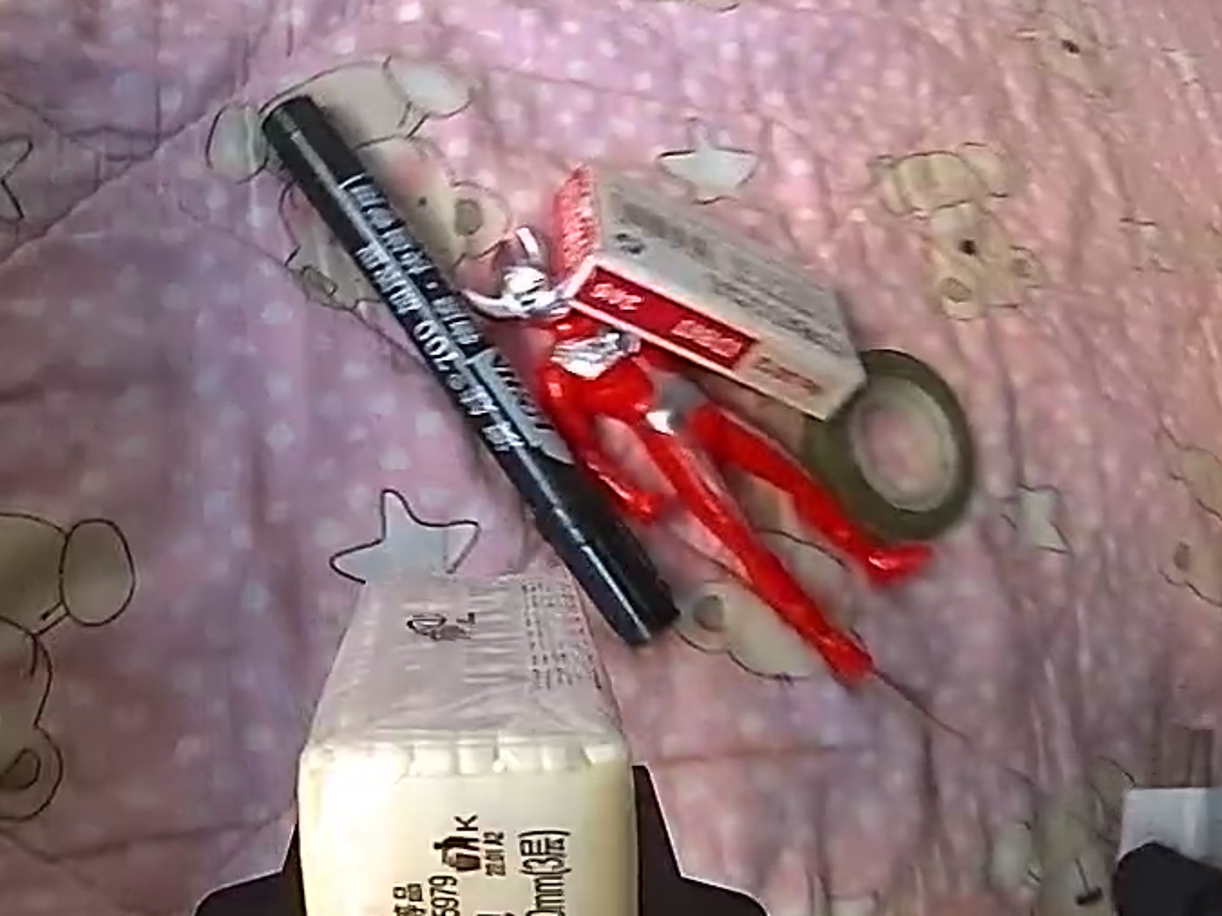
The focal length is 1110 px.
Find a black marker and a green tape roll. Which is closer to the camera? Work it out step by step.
Black marker: pixel (312, 151), depth ≈ 22.7 cm
Green tape roll: pixel (906, 388), depth ≈ 26.9 cm
Compare the depths: 22.7 < 26.9
Closer: black marker
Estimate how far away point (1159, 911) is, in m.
0.191
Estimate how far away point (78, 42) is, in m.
0.222
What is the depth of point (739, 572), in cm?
24.4
